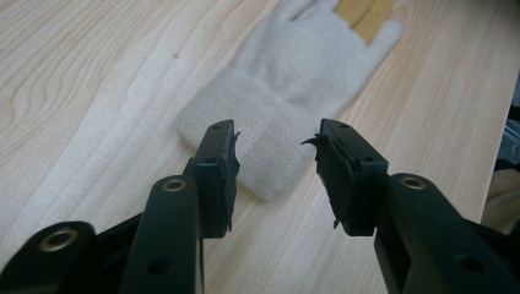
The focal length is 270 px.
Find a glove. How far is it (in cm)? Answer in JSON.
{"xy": [301, 69], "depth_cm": 15.7}
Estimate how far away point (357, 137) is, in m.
0.094
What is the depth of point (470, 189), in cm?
18.8
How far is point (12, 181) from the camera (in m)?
0.135
